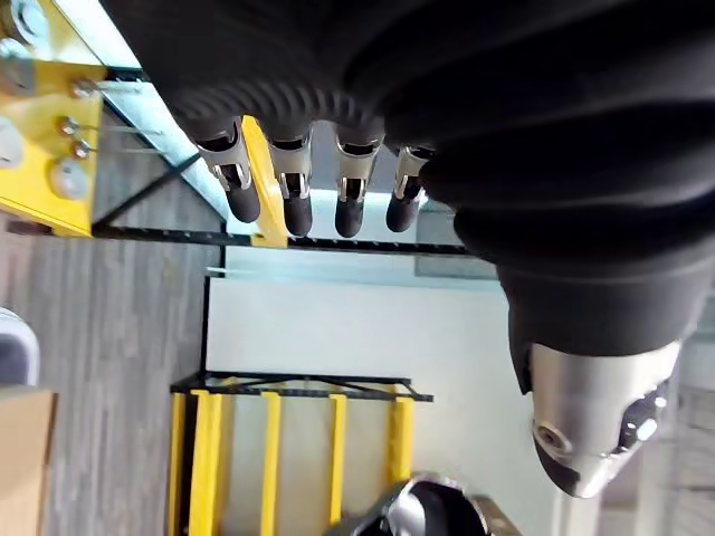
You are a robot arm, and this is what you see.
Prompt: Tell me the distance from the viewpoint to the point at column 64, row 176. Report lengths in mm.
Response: 732

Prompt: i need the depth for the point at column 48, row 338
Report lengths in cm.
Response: 95.5

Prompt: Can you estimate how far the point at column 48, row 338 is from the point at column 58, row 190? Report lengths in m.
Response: 0.487

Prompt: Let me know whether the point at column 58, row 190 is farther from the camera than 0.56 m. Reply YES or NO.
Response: YES.

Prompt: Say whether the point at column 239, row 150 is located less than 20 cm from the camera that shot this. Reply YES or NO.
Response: YES.

